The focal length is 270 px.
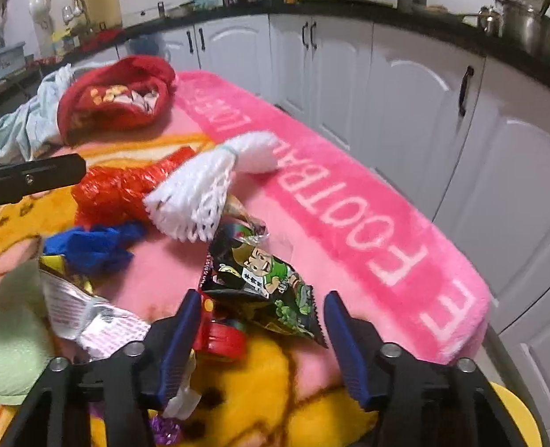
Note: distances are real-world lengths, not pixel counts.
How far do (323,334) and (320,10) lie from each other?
112.9 cm

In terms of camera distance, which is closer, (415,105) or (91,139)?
(91,139)

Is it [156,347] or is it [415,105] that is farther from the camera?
[415,105]

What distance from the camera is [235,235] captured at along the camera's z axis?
0.157m

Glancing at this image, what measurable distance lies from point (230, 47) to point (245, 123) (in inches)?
47.46

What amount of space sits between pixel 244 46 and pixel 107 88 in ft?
3.979

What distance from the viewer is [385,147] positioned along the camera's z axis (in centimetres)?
83.8

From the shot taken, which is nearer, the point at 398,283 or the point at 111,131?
the point at 398,283

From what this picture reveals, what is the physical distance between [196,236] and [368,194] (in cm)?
15.9

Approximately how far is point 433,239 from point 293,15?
126.1 centimetres

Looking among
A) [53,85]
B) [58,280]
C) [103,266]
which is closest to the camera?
[58,280]

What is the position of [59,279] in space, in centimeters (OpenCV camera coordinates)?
(-13.0, 3.3, 12.3)

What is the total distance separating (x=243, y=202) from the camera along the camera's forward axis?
0.239m

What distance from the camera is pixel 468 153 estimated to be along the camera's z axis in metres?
0.521

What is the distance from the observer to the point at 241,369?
0.138 meters

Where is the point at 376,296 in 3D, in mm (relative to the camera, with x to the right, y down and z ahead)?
(68, 48, 168)

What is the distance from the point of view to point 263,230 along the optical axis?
0.180m

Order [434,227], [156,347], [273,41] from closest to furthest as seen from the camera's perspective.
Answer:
[156,347] < [434,227] < [273,41]

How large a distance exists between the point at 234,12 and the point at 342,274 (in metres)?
1.513

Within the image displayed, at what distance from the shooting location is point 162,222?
171 millimetres

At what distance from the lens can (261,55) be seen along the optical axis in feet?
4.320

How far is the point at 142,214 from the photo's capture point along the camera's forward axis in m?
0.192

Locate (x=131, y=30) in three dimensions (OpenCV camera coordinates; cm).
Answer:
(-70.8, -98.4, 96.7)
